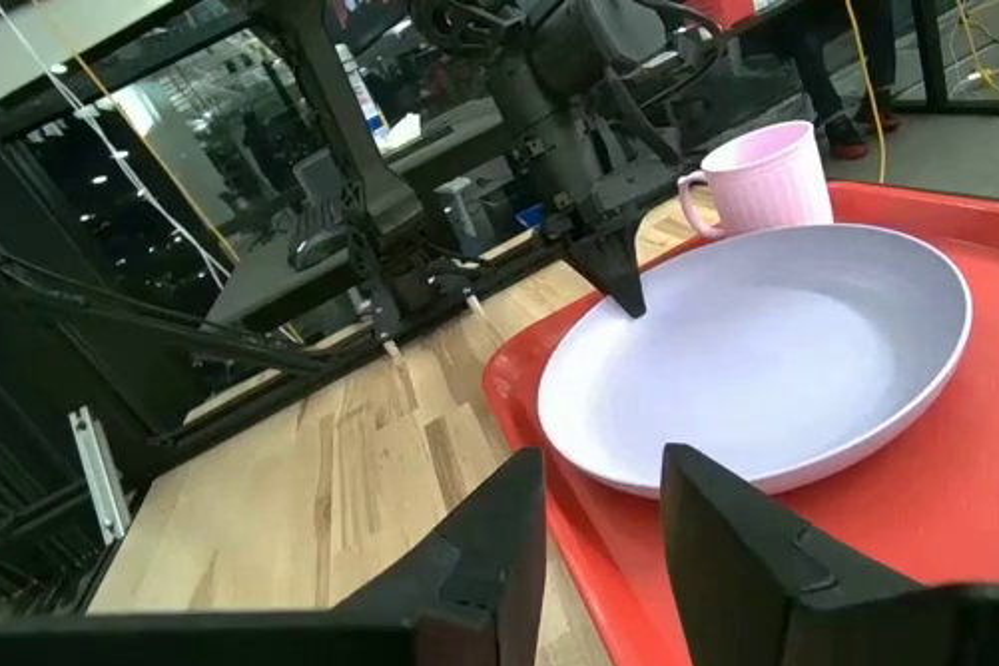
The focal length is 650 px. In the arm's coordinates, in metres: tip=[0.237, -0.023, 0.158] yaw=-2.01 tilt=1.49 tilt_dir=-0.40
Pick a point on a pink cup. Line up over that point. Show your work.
Pink cup: at (762, 178)
Spot straight below the gripper: below the picture
Gap right in the picture ≈ 0.133 m
Gap up in the picture ≈ 0.401 m
Picture right, in the arm's axes = (cos(yaw), sin(yaw)) = (cos(-2.01), sin(-2.01)) = (-0.425, -0.905)
Picture up, in the arm's axes = (-sin(yaw), cos(yaw)) = (0.905, -0.425)
Move = gap right × picture right + gap up × picture up = 0.133 × (-0.425, -0.905) + 0.401 × (0.905, -0.425) = (0.306, -0.291) m
Target = tip + move = (0.237, -0.023) + (0.306, -0.291) = (0.543, -0.314) m
Distance to move = √(0.306² + (-0.291)²) = 0.422 m
Already lined up (within 0.02 m)? 0.422 ≥ 0.02, so no
